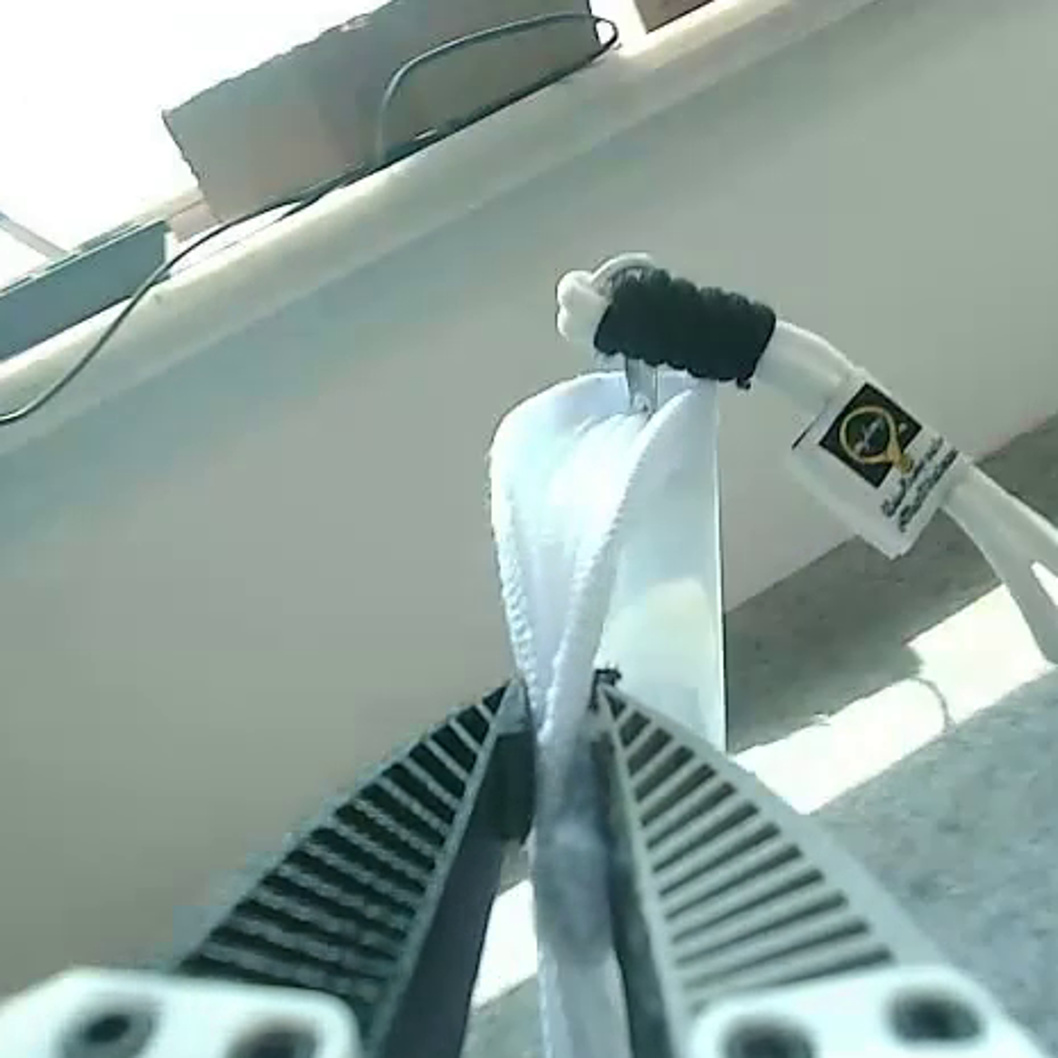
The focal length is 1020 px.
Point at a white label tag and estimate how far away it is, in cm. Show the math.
Position in the image: (870, 460)
Edges: (837, 512), (915, 420)
Apparent size = sqrt((915 - 837)**2 + (512 - 420)**2) = 121 px
Real size ~ 2.4 cm
Depth = focal length * real size / apparent size = 1020 * 2.4 / 121 = 20.2 cm
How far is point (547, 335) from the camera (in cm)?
48.1
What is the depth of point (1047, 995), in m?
0.275
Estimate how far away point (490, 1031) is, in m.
0.360
